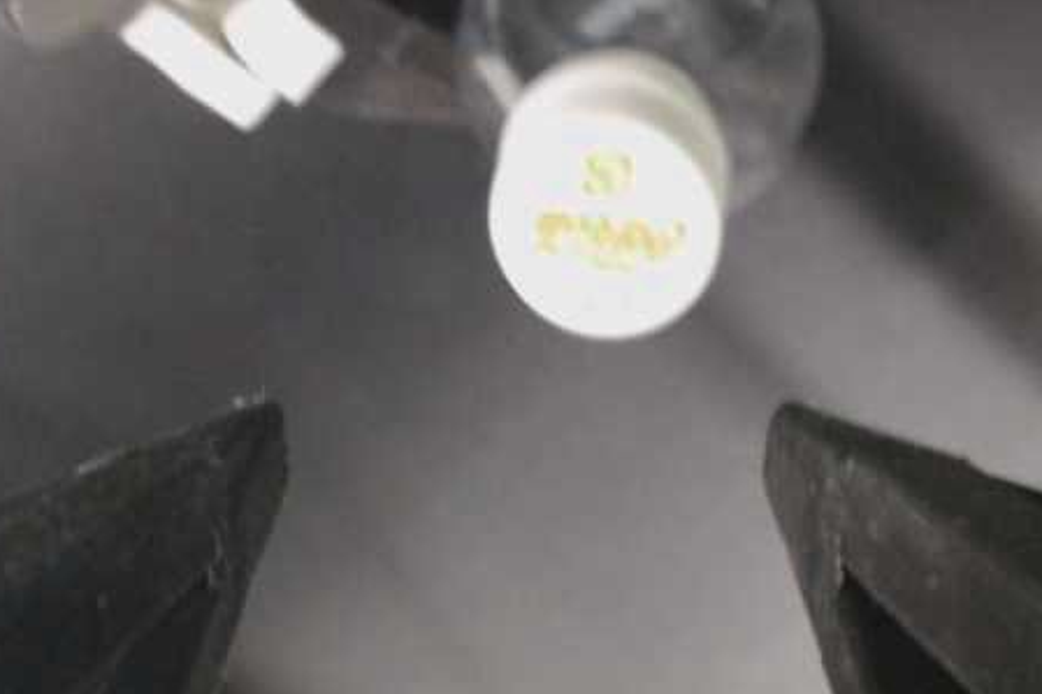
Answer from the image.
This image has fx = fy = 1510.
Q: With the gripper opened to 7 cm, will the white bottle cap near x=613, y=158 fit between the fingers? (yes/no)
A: Yes.
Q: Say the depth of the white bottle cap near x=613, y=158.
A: Roughly 197 mm from the viewpoint.
